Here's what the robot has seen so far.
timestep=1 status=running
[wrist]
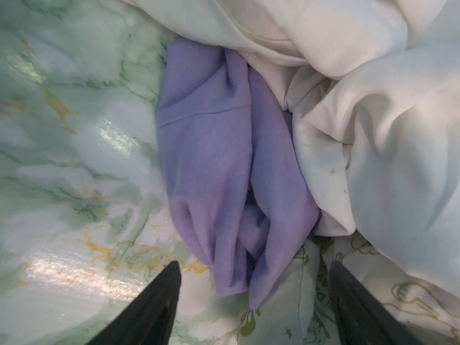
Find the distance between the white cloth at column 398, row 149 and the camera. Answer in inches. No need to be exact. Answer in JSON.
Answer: {"answer_in": 4}
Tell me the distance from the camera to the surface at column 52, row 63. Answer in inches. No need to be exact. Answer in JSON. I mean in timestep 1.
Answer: {"answer_in": 4}
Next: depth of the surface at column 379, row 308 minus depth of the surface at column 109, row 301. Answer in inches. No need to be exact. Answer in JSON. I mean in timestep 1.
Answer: {"answer_in": -3}
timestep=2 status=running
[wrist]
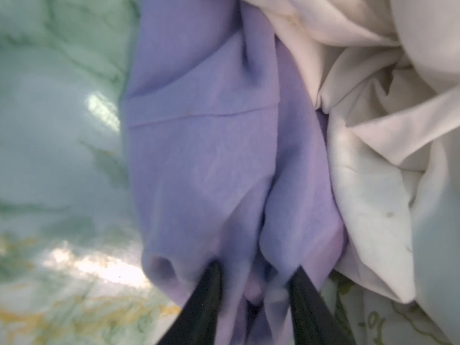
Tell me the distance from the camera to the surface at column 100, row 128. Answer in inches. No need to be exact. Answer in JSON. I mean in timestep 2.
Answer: {"answer_in": 3}
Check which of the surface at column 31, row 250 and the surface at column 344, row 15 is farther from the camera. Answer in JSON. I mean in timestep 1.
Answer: {"answer": "surface at column 31, row 250"}
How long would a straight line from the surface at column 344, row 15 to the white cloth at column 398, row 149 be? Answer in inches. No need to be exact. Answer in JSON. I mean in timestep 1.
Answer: {"answer_in": 3}
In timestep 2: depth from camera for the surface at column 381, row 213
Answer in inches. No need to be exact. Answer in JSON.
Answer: {"answer_in": 3}
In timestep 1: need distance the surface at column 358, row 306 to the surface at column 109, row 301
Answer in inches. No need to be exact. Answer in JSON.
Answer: {"answer_in": 6}
